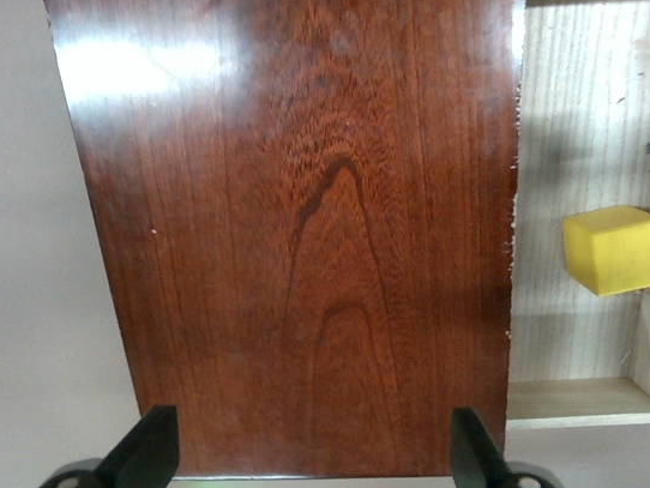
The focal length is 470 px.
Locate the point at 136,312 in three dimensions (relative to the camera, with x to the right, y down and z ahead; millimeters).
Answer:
(-124, 45, 309)

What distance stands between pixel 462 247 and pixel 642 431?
45.9 centimetres

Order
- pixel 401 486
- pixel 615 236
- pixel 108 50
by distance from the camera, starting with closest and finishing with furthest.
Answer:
pixel 108 50 → pixel 615 236 → pixel 401 486

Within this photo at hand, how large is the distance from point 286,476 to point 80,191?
14.74 inches

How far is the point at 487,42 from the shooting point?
243 mm

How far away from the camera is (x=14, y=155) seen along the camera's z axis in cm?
51.1

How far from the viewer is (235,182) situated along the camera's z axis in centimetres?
27.8

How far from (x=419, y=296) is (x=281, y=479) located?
17.5 centimetres

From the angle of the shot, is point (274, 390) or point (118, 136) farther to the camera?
point (274, 390)

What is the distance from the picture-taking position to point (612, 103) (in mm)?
326

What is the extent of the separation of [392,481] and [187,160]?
19.85 inches

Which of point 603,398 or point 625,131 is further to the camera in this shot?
point 603,398

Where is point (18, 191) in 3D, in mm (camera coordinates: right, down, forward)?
(-337, -58, 522)

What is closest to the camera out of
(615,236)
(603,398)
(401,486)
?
(615,236)

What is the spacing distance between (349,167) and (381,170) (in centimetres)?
1.9

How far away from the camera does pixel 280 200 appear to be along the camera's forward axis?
0.278m

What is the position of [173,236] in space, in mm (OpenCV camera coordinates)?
(-94, -4, 291)

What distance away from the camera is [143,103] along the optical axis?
270 millimetres

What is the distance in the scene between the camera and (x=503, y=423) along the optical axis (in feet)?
1.013

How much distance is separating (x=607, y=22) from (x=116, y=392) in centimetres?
63.0

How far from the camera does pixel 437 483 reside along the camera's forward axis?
0.584 metres

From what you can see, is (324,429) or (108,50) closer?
(108,50)

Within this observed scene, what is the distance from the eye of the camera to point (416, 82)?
0.252 metres
